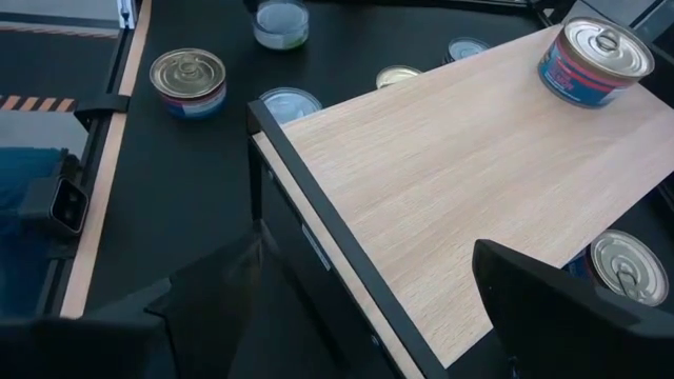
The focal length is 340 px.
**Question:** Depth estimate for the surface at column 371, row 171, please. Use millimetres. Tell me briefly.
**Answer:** I'd estimate 252 millimeters.

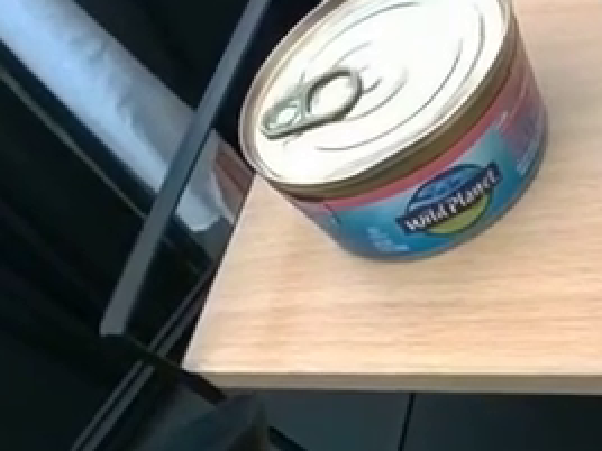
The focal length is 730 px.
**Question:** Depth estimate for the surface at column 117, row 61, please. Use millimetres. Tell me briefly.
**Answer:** I'd estimate 1187 millimeters.

